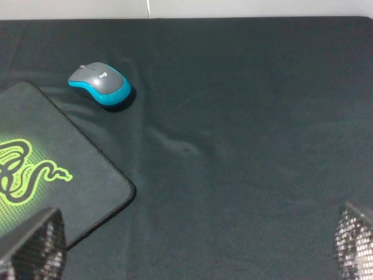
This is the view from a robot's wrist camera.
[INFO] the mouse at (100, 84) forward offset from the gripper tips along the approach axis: 358 mm
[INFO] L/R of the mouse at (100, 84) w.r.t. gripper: Left
